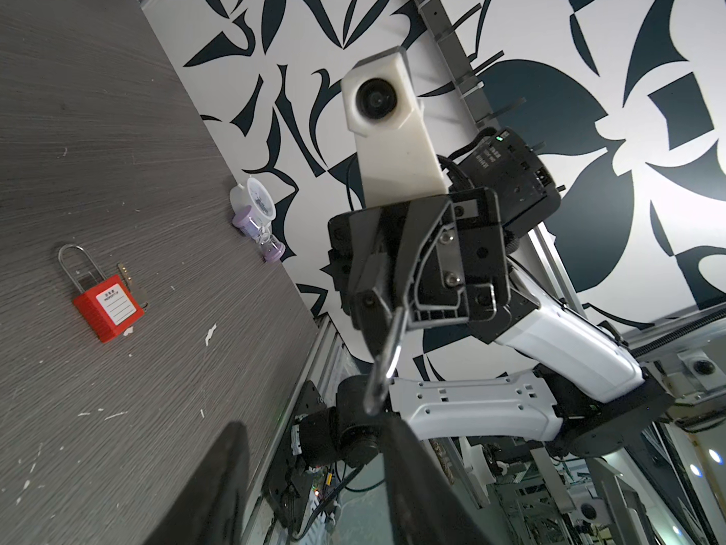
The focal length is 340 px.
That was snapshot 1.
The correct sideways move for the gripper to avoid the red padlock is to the right.
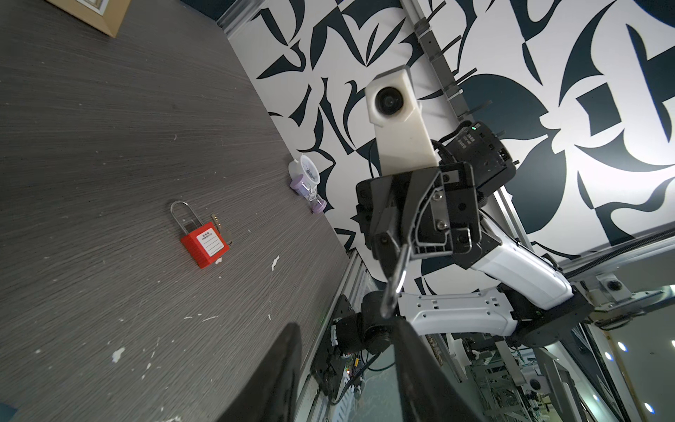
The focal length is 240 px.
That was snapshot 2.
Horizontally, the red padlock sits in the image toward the left.
